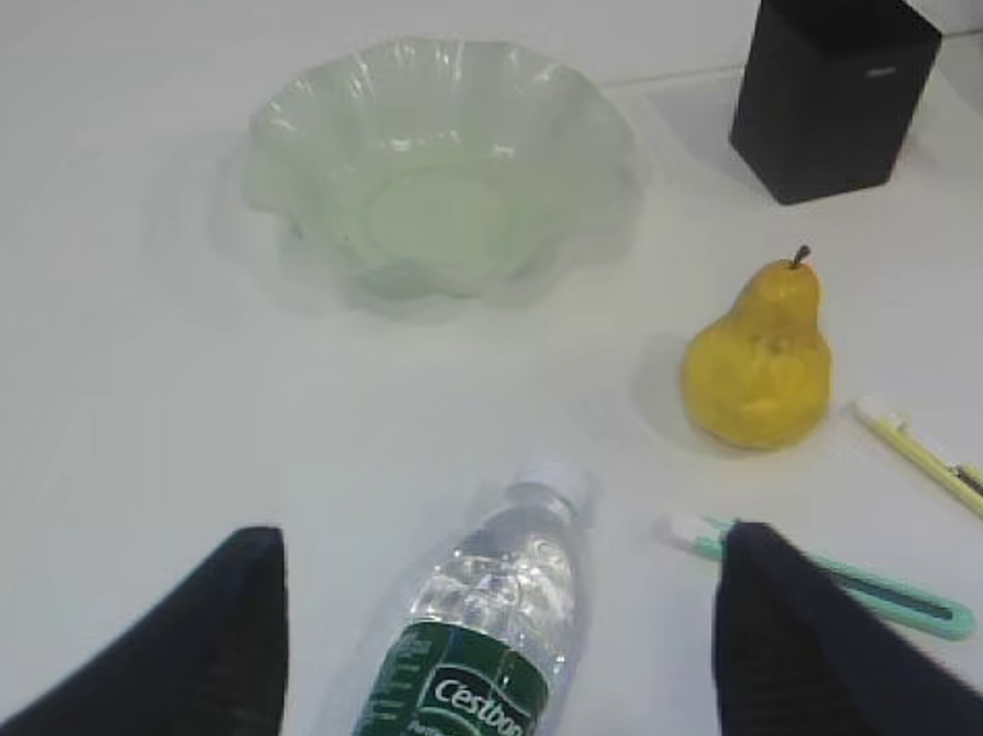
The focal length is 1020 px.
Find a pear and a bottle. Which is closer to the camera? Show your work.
Pear: pixel (755, 374), depth ≈ 45.3 cm
Bottle: pixel (478, 662), depth ≈ 36.0 cm
Depths: 36.0 < 45.3
Closer: bottle
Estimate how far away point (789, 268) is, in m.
0.455
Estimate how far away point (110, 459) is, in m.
0.490
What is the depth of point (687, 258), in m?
0.584
